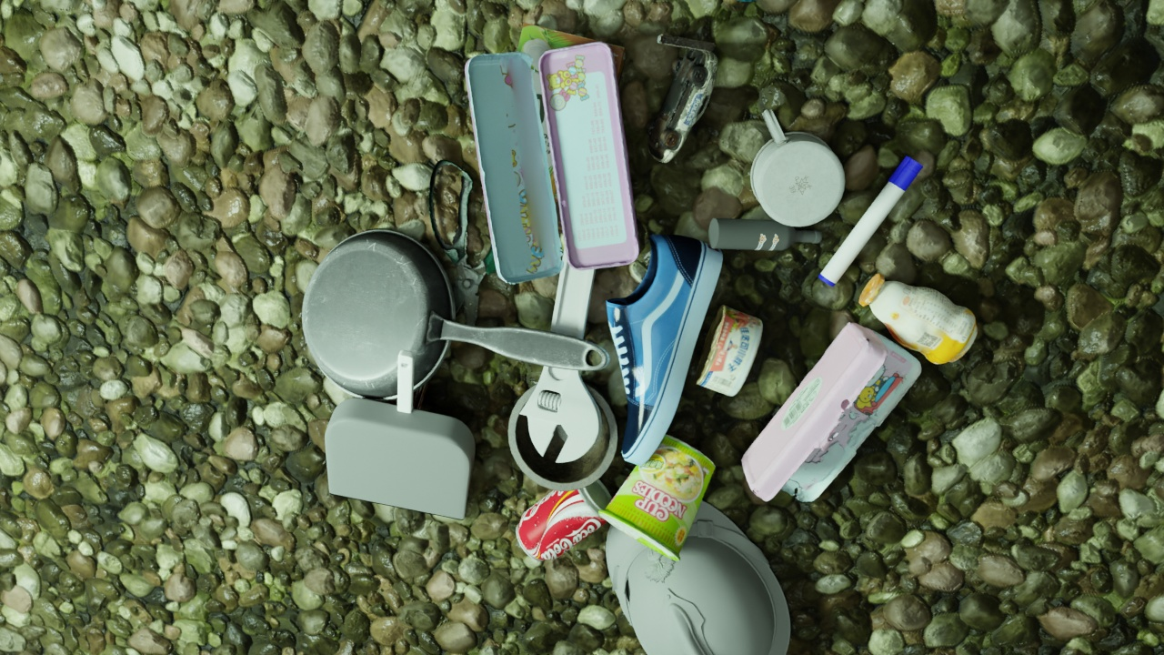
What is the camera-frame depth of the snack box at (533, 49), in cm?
83.1
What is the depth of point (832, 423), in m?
0.819
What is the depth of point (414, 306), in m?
0.852
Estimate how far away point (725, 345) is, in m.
0.829
